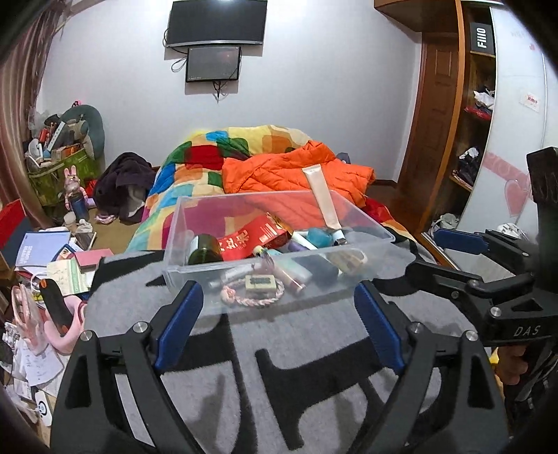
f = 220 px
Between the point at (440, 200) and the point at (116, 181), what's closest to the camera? the point at (116, 181)
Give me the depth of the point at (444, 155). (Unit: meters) 1.060 m
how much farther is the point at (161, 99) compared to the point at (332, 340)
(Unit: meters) 1.066 m
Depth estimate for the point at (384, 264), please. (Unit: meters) 0.307 m
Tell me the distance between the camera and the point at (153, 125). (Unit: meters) 1.352 m
